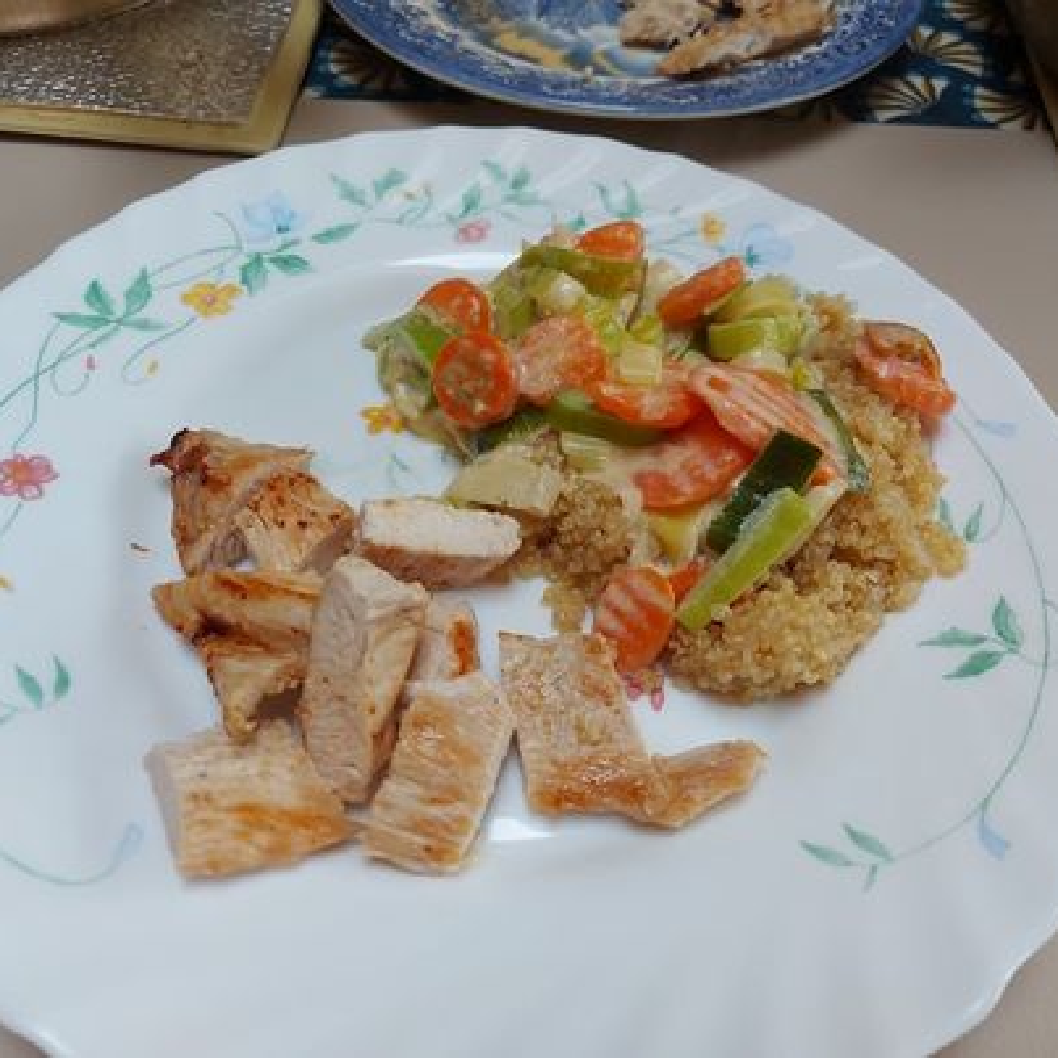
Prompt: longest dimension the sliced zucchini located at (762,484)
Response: I make the sliced zucchini located at (762,484) about 30 mm.

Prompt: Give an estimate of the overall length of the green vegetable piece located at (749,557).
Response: About 37 mm, I think.

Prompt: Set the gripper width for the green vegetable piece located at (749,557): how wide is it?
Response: Around 9 mm, I'd say.

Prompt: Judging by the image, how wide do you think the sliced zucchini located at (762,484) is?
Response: Looks like 12 mm.

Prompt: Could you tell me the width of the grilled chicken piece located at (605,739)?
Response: Best guess: 27 mm.

